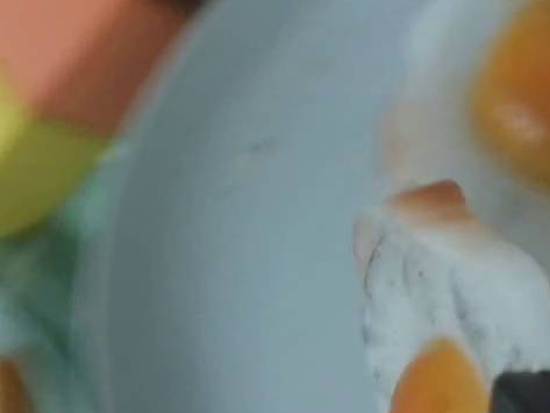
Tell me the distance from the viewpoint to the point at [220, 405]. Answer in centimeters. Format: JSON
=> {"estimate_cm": 25.0}
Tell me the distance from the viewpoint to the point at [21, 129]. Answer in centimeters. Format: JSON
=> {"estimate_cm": 24.9}
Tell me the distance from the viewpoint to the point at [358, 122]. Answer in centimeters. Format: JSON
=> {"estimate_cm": 24.4}
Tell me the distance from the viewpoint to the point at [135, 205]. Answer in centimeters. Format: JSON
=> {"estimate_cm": 25.1}
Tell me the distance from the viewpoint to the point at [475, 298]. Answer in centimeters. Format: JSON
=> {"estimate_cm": 12.7}
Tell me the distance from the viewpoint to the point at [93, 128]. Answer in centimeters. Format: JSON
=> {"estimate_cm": 26.5}
